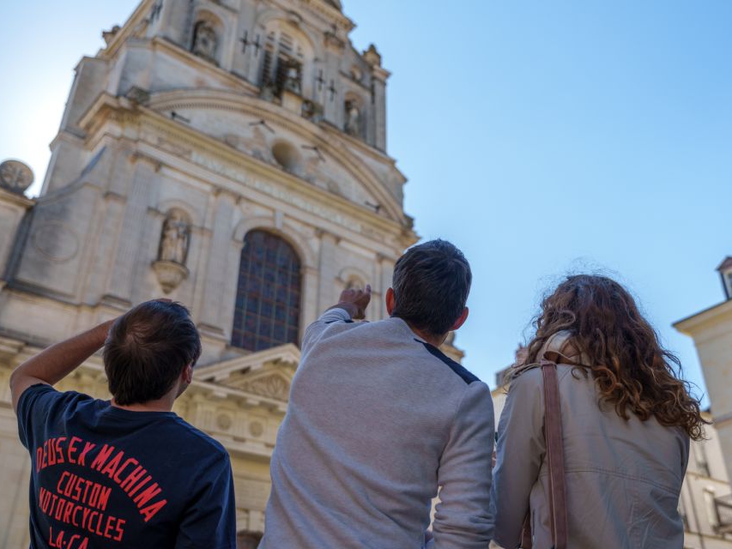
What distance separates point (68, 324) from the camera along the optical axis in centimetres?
1250

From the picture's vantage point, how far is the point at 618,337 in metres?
2.34

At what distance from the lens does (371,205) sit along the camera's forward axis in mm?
19235

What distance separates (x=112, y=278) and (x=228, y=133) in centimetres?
559

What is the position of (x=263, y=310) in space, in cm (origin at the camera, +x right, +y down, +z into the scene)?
(-239, 85, 1557)

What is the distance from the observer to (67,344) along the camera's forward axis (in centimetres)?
255

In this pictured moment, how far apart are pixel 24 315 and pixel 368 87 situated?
47.1ft

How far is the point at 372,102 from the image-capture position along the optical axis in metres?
22.6

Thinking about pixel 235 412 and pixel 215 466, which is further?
pixel 235 412

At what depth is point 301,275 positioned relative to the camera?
54.5 feet

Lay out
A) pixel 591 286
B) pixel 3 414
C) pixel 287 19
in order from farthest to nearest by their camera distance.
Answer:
1. pixel 287 19
2. pixel 3 414
3. pixel 591 286

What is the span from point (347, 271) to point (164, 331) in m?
15.1

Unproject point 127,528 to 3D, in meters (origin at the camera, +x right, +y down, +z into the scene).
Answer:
(-0.74, 0.79, 2.07)

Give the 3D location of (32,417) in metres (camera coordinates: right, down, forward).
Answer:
(-1.23, 0.53, 2.45)

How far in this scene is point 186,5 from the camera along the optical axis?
1862cm

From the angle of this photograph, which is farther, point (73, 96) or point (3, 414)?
point (73, 96)

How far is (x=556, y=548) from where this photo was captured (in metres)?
2.01

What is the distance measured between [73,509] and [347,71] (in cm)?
2185

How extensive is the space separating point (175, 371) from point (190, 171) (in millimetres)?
14005

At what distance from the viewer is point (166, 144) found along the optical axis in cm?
1557

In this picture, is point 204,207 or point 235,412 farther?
point 204,207

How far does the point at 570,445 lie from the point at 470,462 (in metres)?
0.37

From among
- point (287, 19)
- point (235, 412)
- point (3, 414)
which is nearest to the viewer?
point (3, 414)
